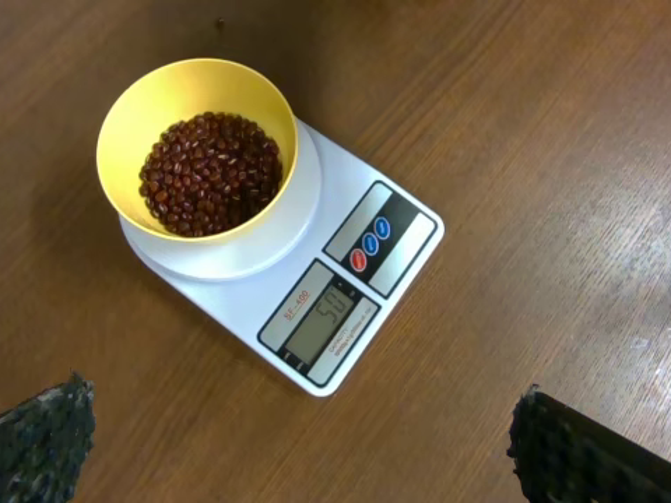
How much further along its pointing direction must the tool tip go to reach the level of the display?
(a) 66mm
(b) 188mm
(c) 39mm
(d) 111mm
(b) 188mm
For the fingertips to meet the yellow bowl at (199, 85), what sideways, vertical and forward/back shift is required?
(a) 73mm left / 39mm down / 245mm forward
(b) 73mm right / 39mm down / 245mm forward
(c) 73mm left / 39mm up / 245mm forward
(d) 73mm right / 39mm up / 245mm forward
(c) 73mm left / 39mm up / 245mm forward
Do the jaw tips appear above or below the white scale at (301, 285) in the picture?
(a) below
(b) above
(a) below
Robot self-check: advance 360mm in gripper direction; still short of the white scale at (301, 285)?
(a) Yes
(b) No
(b) No
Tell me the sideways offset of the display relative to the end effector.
15mm right
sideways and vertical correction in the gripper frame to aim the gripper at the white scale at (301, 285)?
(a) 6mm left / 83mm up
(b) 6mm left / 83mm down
(b) 6mm left / 83mm down
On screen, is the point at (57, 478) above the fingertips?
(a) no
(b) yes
(a) no
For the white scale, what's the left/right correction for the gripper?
6mm left
